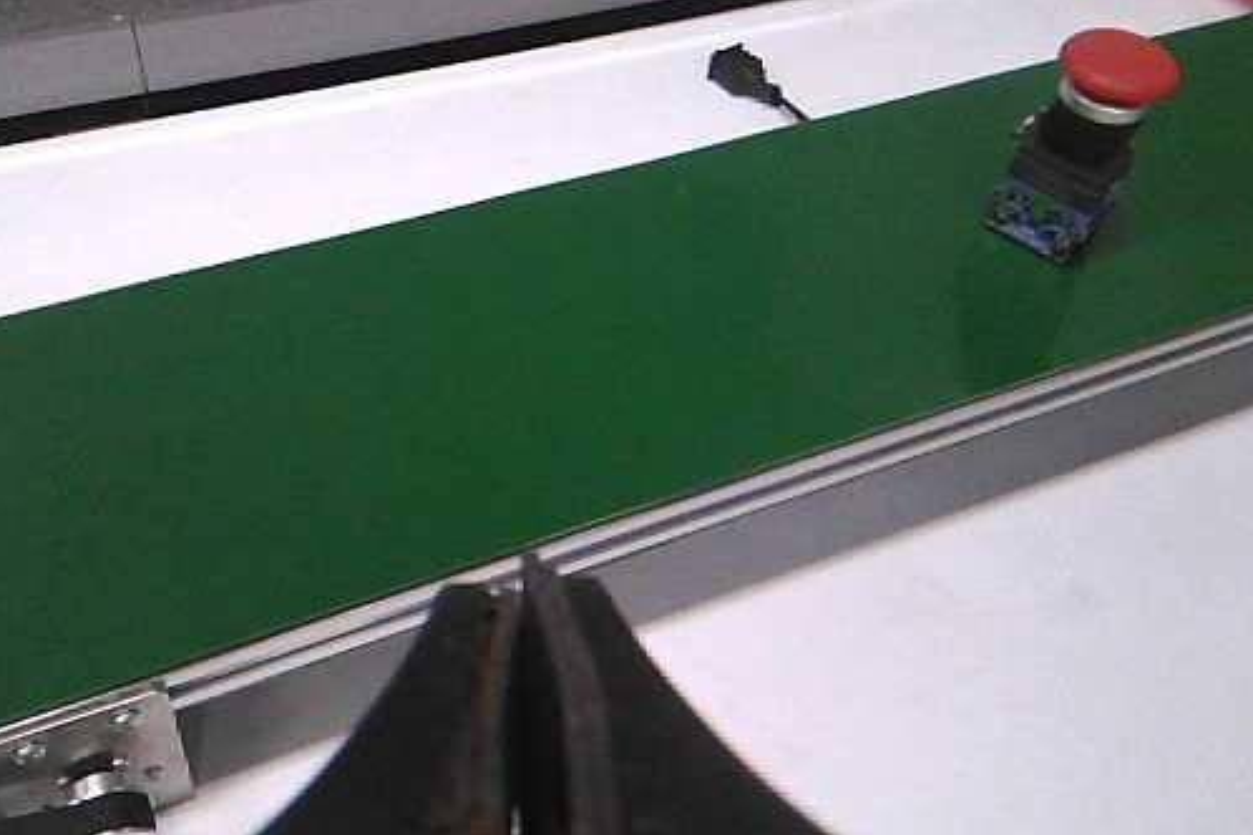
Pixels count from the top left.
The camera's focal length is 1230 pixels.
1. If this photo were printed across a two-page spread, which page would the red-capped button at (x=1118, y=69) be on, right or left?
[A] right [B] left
[A] right
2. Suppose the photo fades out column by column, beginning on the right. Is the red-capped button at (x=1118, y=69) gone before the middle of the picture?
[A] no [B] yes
[B] yes
